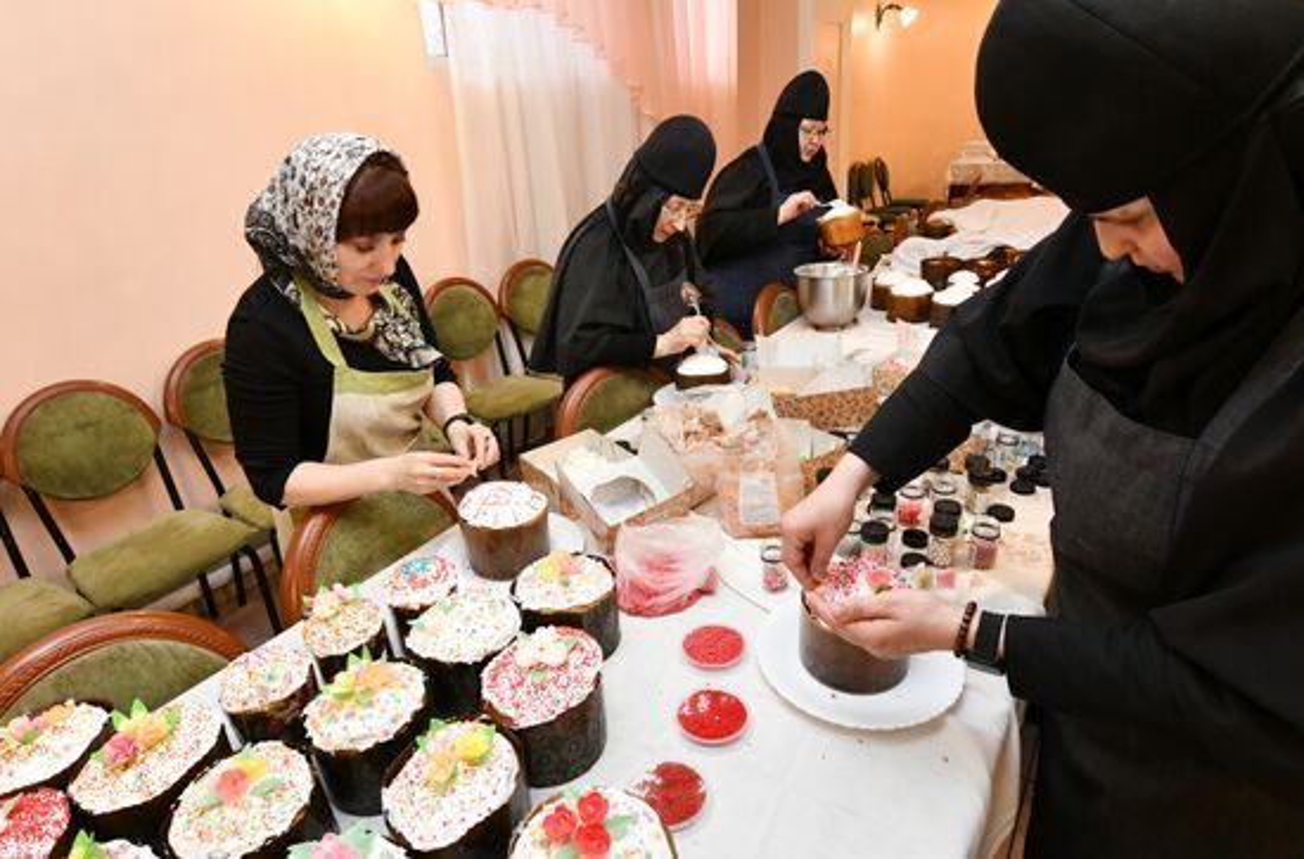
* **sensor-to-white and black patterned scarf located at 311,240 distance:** 148.7 centimeters
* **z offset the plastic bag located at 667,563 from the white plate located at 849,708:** 24.0 centimeters
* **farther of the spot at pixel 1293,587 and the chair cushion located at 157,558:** The chair cushion located at 157,558
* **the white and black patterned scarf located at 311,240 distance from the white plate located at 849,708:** 111.8 centimeters
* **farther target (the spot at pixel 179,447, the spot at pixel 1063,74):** The spot at pixel 179,447
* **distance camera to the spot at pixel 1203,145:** 74.0 centimeters
